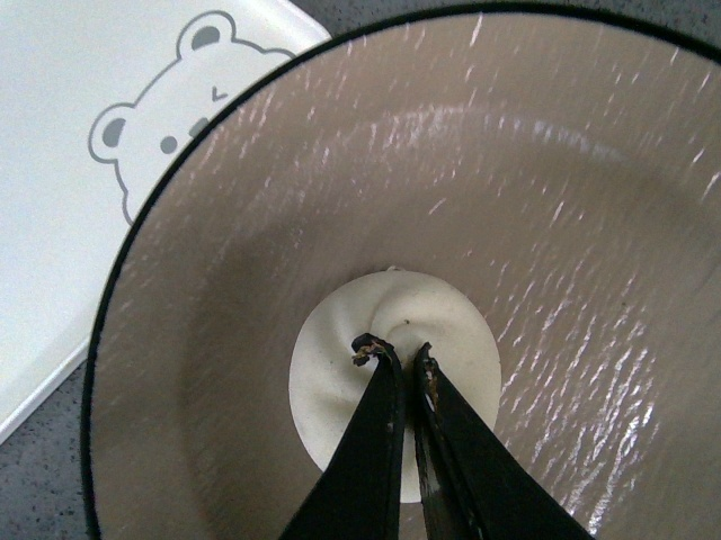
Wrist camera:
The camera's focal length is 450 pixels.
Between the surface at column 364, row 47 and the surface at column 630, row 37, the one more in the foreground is the surface at column 630, row 37.
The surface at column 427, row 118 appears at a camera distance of 14.3 centimetres.
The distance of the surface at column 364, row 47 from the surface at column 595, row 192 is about 8.3 centimetres.
